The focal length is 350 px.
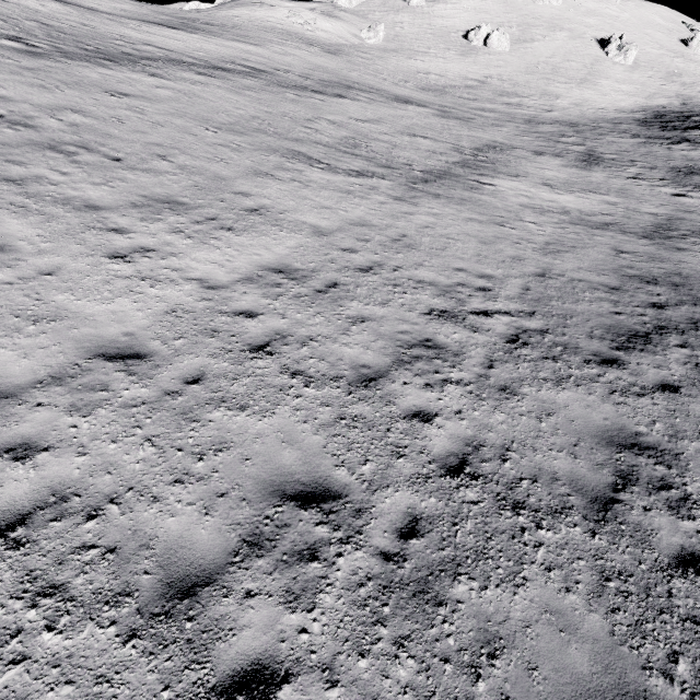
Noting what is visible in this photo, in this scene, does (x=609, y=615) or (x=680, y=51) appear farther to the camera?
(x=680, y=51)

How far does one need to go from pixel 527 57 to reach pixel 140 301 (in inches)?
3085

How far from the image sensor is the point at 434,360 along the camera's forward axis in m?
7.32

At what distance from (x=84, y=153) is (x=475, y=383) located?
1304 cm

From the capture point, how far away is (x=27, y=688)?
123 inches

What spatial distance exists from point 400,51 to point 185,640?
71.0 metres

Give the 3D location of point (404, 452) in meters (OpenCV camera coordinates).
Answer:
(0.86, 1.63, 5.59)

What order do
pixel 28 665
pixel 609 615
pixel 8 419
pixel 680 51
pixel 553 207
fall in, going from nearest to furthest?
pixel 28 665 → pixel 609 615 → pixel 8 419 → pixel 553 207 → pixel 680 51

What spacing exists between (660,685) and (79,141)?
56.9 ft

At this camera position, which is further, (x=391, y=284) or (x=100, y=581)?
(x=391, y=284)

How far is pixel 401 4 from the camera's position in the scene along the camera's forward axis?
225ft

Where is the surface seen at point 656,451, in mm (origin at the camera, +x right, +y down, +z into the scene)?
(5458, 1800, 6227)

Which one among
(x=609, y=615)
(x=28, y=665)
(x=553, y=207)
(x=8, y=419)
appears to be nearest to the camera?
(x=28, y=665)

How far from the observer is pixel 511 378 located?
23.8 feet

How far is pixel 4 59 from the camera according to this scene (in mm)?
14953

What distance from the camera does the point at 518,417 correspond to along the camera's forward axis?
6.47m

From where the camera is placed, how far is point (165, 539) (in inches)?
164

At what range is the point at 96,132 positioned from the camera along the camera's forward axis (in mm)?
11820

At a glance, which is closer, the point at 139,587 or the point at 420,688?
the point at 420,688

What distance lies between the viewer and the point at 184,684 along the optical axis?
331 centimetres

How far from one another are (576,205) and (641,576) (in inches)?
691

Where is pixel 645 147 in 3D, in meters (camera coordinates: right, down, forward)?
(26.85, -18.41, 31.77)

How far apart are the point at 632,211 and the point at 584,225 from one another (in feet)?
15.8
